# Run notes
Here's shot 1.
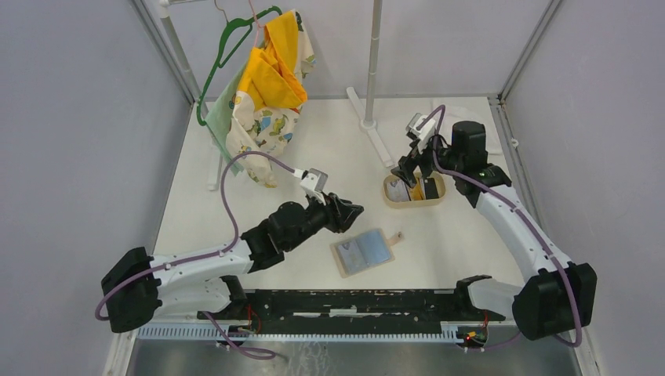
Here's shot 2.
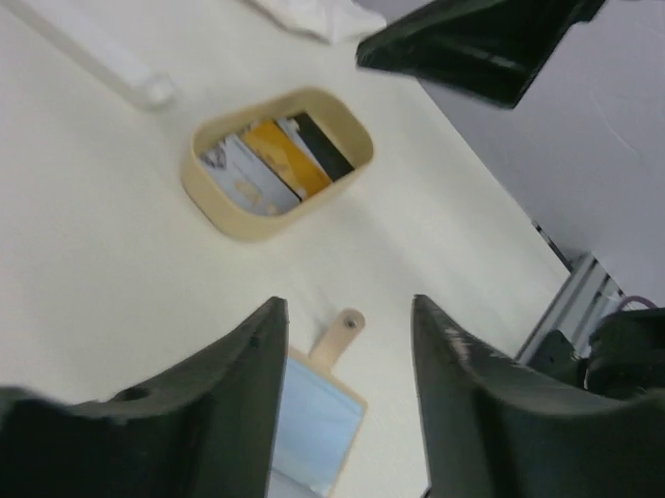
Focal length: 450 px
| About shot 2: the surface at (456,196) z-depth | 56 cm |
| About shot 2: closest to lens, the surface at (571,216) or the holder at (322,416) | The holder at (322,416) |
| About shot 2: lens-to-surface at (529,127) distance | 65 cm |
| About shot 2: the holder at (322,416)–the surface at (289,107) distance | 29 cm |
